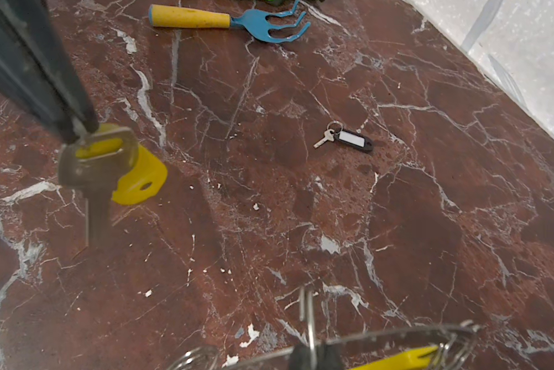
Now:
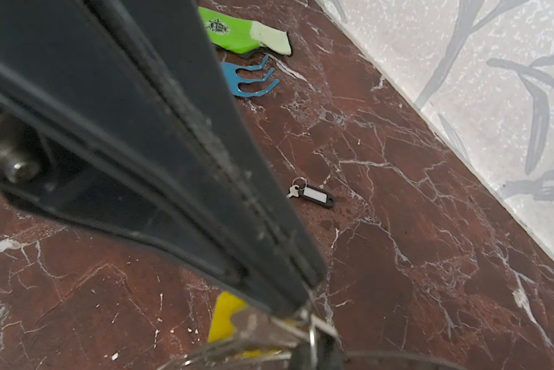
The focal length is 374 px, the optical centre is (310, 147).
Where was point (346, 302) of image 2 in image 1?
[388, 247]
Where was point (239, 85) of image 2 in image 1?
[269, 31]
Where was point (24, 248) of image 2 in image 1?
[59, 190]
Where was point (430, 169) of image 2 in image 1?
[480, 112]
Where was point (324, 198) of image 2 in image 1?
[361, 142]
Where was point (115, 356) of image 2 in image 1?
[148, 293]
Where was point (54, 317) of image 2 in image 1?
[89, 254]
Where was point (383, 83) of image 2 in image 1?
[426, 26]
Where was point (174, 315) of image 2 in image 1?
[206, 256]
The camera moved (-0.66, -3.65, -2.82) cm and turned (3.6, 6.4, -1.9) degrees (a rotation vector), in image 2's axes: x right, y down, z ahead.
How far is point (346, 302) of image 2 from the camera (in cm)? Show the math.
Match in image 1: (388, 247)
Lens distortion: small, but non-square pixels can throw off triangulation
Estimated depth ~ 39.3 cm
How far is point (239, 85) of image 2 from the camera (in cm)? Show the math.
Match in image 1: (269, 31)
Lens distortion: small, but non-square pixels can throw off triangulation
Estimated depth ~ 56.1 cm
